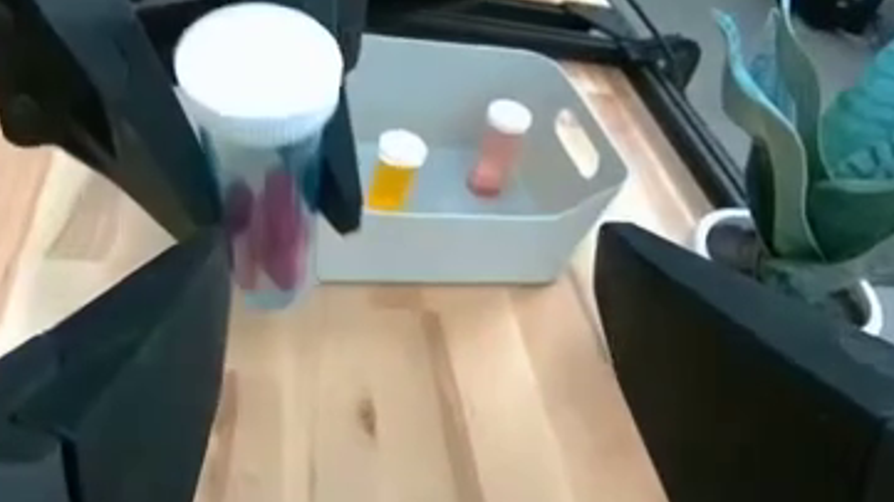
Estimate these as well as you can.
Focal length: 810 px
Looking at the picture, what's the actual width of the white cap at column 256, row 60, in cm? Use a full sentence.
The width of the white cap at column 256, row 60 is 2.5 cm.

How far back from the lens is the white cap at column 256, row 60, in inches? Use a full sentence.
The range from the camera to the white cap at column 256, row 60 is 4.9 in.

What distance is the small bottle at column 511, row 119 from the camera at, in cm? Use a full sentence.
The small bottle at column 511, row 119 appears at a camera distance of 49.0 cm.

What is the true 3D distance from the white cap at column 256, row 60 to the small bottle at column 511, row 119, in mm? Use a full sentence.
The small bottle at column 511, row 119 lies at a distance from the white cap at column 256, row 60 of about 383 mm.

